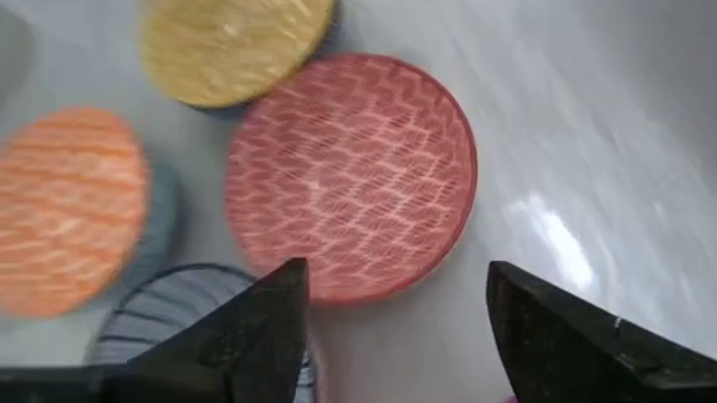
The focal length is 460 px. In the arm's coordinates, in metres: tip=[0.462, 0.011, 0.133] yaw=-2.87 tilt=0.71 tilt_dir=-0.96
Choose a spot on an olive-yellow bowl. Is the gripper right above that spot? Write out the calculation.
Olive-yellow bowl: pixel (237, 6)
Going straight down, the gripper lands at: (447, 312)
Offset right in the image ~ -0.112 m
Offset up in the image ~ 0.179 m
Image right, in the arm's axes = (cos(yaw), sin(yaw)) = (cos(-2.87), sin(-2.87)) = (-0.963, -0.268)
Image up, in the arm's axes = (-sin(yaw), cos(yaw)) = (0.268, -0.963)
Move = offset right * image right + offset up * image up = -0.112 * (-0.963, -0.268) + 0.179 * (0.268, -0.963) = (0.156, -0.142) m
Goal = tip + move = (0.462, 0.011) + (0.156, -0.142) = (0.618, -0.131) m
Distance to move = sqrt(0.156**2 + (-0.142)**2) = 0.211 m
Lined up (within 0.02 m)? 0.211 >= 0.02, so no
